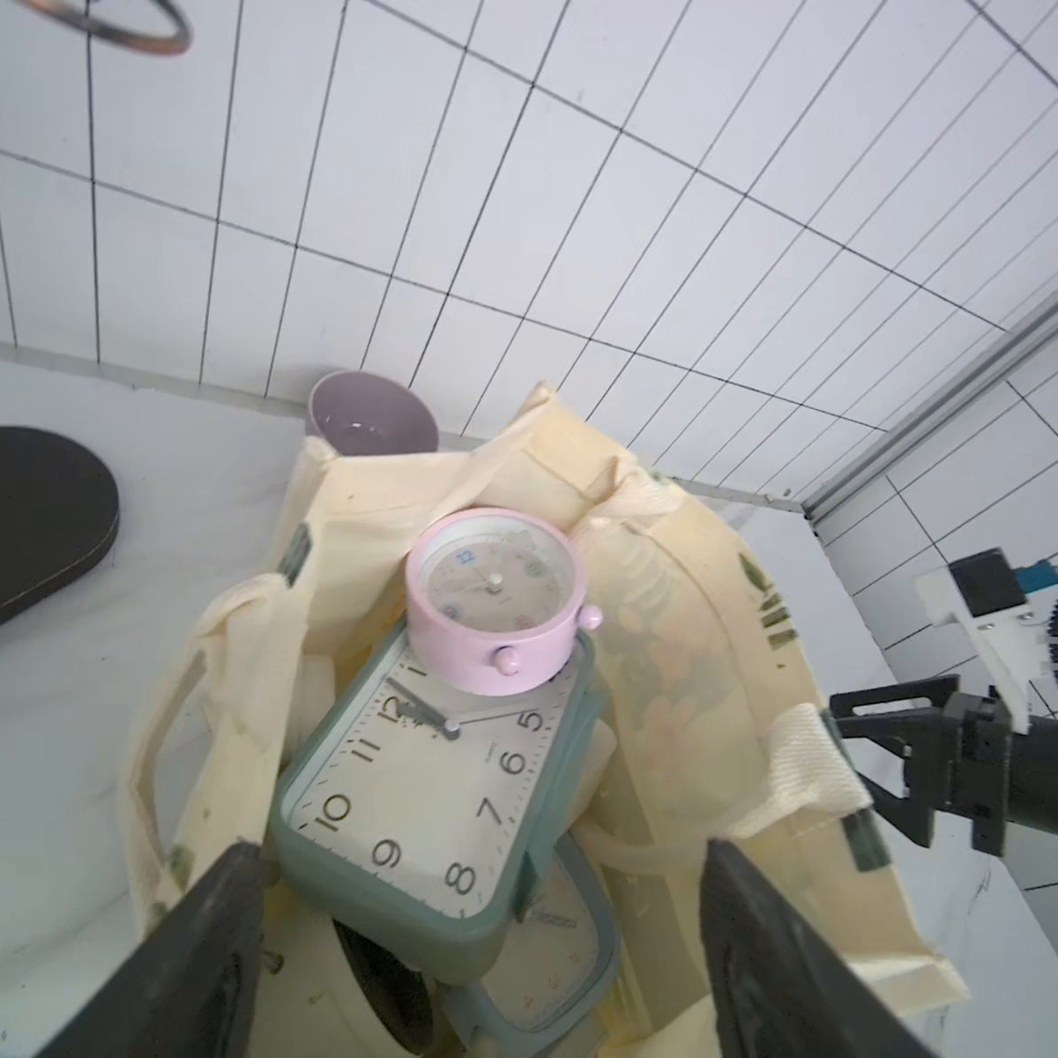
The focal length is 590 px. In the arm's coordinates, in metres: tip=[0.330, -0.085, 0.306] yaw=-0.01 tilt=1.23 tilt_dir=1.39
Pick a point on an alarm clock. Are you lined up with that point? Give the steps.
Alarm clock: at (418, 821)
Where the gripper would land if lowered straight down: (213, 1019)
Gap right in the picture ≈ 0.042 m
Gap up in the picture ≈ 0.048 m
Picture right, in the arm's axes = (cos(yaw), sin(yaw)) = (cos(-0.01), sin(-0.01)) = (1.000, -0.010)
Picture up, in the arm's axes = (-sin(yaw), cos(yaw)) = (0.010, 1.000)
Move = gap right × picture right + gap up × picture up = 0.042 × (1.000, -0.010) + 0.048 × (0.010, 1.000) = (0.042, 0.048) m
Goal = tip + move = (0.330, -0.085) + (0.042, 0.048) = (0.372, -0.037) m
Distance to move = √(0.042² + 0.048²) = 0.064 m
Lined up (within 0.02 m)? 0.064 ≥ 0.02, so no
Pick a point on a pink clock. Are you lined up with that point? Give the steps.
Pink clock: at (495, 575)
Where the gripper would land if lowered straight down: (213, 1019)
Gap right in the picture ≈ 0.060 m
Gap up in the picture ≈ 0.141 m
Picture right, in the arm's axes = (cos(yaw), sin(yaw)) = (cos(-0.01), sin(-0.01)) = (1.000, -0.010)
Picture up, in the arm's axes = (-sin(yaw), cos(yaw)) = (0.010, 1.000)
Move = gap right × picture right + gap up × picture up = 0.060 × (1.000, -0.010) + 0.141 × (0.010, 1.000) = (0.061, 0.140) m
Goal = tip + move = (0.330, -0.085) + (0.061, 0.140) = (0.391, 0.055) m
Distance to move = √(0.061² + 0.140²) = 0.153 m
Lined up (within 0.02 m)? 0.153 ≥ 0.02, so no
